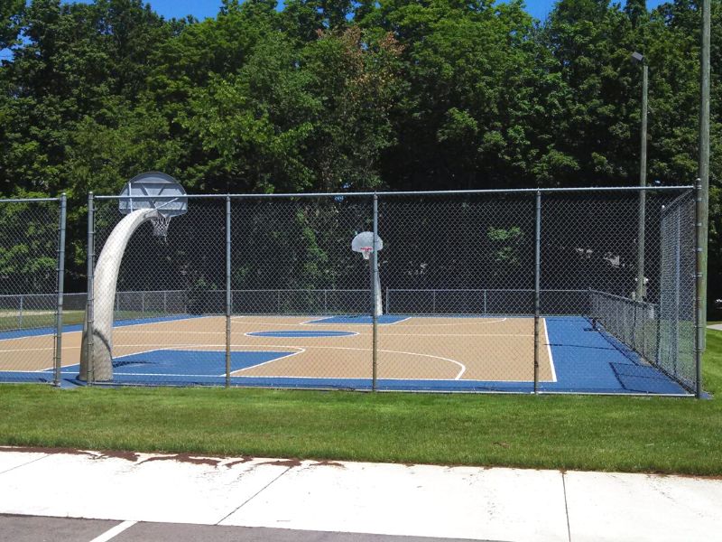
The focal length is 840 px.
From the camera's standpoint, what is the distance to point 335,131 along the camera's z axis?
44.1 m

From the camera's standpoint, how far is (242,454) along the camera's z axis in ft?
27.9

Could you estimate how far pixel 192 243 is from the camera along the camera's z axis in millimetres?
37219

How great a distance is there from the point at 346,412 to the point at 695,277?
511cm

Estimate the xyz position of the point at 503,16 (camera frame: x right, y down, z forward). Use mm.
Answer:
(8531, -15248, 50469)

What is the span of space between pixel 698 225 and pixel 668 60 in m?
34.2

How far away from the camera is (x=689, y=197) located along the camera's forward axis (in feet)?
41.8

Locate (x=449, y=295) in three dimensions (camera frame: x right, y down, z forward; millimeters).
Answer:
(3958, 1105, 37438)

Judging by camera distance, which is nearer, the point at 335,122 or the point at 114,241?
the point at 114,241

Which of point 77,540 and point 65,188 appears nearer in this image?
point 77,540

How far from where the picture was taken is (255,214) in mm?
35281

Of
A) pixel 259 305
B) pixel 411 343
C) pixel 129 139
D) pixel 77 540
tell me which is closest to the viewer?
pixel 77 540

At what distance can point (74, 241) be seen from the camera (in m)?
40.1

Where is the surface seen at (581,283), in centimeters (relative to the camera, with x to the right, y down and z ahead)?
(1046, 58, 3988)

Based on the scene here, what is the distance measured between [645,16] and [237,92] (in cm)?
2407

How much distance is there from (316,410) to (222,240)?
2978cm

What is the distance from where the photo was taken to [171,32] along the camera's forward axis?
188 feet

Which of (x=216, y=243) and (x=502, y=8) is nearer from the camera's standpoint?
(x=216, y=243)

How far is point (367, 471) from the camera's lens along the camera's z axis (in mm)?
7848

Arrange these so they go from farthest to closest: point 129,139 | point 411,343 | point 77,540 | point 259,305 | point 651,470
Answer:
1. point 129,139
2. point 259,305
3. point 411,343
4. point 651,470
5. point 77,540

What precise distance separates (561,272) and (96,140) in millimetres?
23569

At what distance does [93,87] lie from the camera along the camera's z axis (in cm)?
5138

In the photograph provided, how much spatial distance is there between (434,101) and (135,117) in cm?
1643
